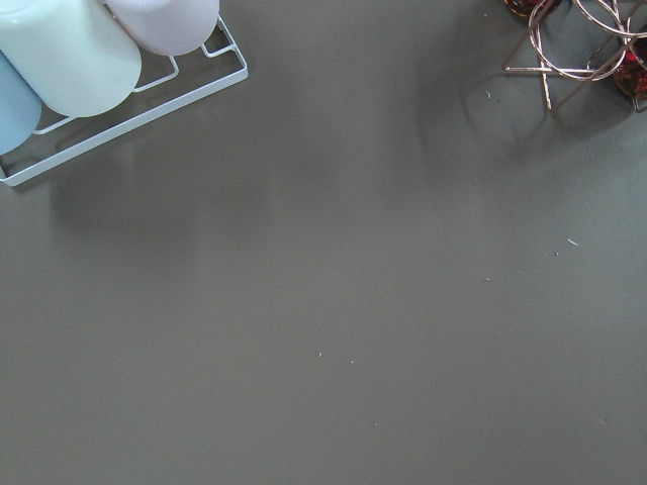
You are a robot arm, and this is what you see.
Q: Report the depth value at pixel (24, 249). (in centimetres)
A: 38.5
Q: Report the depth value at pixel (414, 354). (in centimetres)
A: 38.7
Q: Report the depth value at pixel (50, 273). (in centimetres)
A: 38.2
